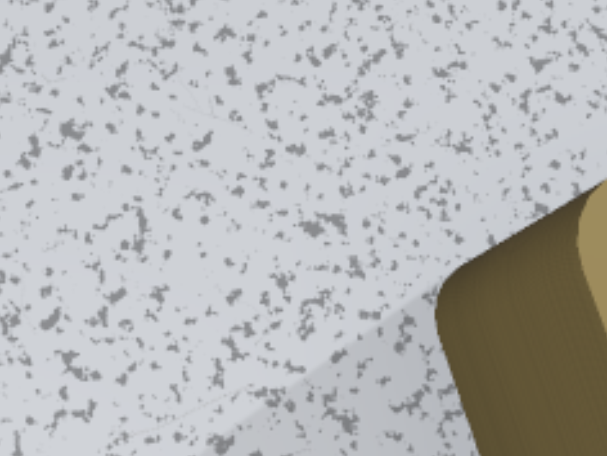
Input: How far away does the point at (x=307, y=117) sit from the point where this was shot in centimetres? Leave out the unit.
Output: 22.6
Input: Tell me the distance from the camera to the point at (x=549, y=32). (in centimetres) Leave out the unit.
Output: 24.6
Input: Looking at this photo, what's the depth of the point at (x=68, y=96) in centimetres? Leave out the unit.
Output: 21.4
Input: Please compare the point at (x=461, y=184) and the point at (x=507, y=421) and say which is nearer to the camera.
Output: point at (x=507, y=421)
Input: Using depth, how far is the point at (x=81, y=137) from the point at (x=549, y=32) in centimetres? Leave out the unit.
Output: 11.2
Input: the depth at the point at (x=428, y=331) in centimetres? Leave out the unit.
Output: 22.0
